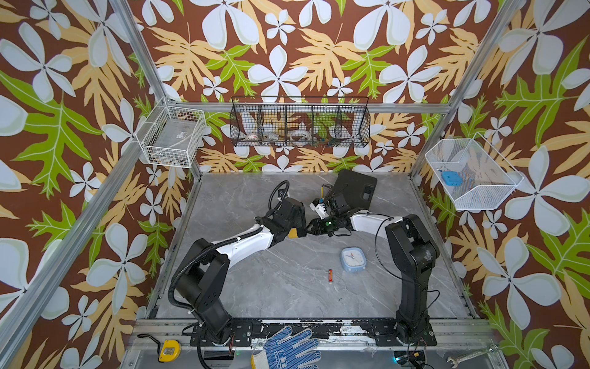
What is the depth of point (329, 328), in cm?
77.2
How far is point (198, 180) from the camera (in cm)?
125.7
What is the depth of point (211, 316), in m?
0.568
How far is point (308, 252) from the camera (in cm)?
94.7
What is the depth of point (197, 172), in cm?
123.3
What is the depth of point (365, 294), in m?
0.842
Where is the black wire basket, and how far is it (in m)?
(260, 121), 0.984 m
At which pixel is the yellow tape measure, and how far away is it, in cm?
(171, 350), 70.9 cm
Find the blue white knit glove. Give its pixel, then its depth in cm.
(288, 349), 72.6 cm
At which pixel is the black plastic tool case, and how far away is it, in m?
(352, 189), 1.085 m
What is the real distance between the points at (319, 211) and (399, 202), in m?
0.465
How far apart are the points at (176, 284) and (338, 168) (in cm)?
100.3
